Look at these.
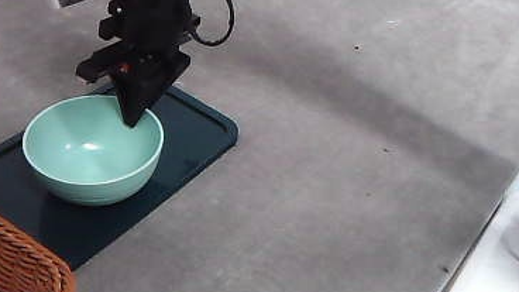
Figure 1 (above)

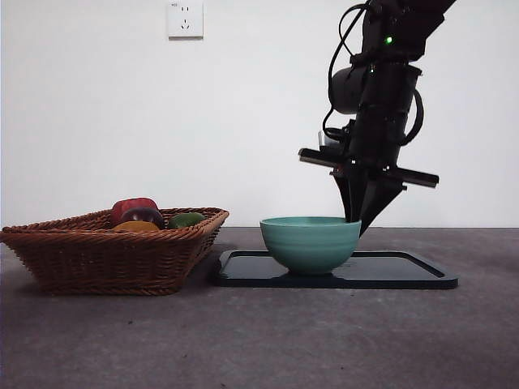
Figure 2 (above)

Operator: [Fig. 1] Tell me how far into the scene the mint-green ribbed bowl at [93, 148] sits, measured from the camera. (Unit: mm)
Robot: 627 millimeters
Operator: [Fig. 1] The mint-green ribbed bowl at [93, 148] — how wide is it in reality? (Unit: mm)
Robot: 121 millimeters
